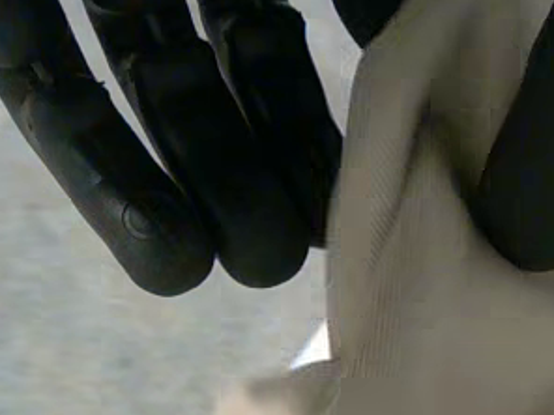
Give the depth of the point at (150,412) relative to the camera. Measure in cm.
The point at (150,412) lies at roughly 51.4cm from the camera.
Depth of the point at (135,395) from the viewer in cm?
The point at (135,395) lies at roughly 51.1cm from the camera.
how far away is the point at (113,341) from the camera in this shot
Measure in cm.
The distance between the lens and the point at (113,341) is 50.8cm.
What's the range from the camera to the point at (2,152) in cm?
The picture puts the point at (2,152) at a depth of 49.4cm.
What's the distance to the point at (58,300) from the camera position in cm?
Measured from the camera, the point at (58,300) is 50.1cm away.
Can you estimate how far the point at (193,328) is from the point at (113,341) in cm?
The point at (193,328) lies at a distance from the point at (113,341) of about 5.5cm.
